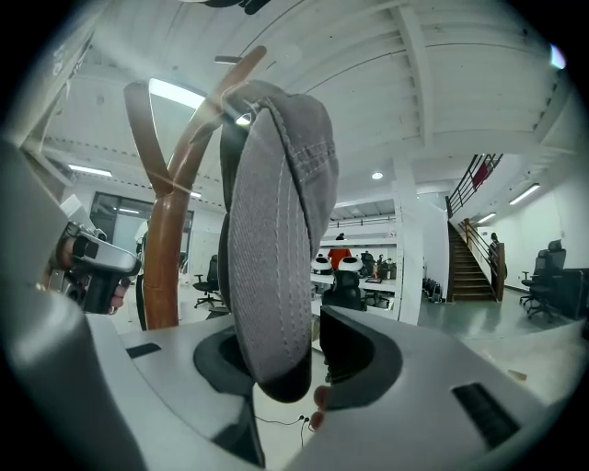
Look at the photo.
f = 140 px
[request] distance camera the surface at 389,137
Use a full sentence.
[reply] In this image, the depth of the surface at 389,137 is roughly 4.8 feet.
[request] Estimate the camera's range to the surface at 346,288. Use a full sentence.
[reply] Seen from the camera, the surface at 346,288 lies at a depth of 3.5 feet.
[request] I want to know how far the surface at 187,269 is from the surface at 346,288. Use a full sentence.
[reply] The 3D distance between the surface at 187,269 and the surface at 346,288 comes to 16.3 feet.
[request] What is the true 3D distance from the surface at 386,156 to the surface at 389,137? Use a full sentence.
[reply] Between the surface at 386,156 and the surface at 389,137, the distance is 1.0 feet.
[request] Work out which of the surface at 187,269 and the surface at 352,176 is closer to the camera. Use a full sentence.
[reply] Looking at the surface at 187,269 and the surface at 352,176, the camera sits closer to the surface at 352,176.
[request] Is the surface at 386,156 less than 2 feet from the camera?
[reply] No.
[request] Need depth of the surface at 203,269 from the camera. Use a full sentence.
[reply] Judging by eye, the surface at 203,269 is 13.1 feet from the camera.
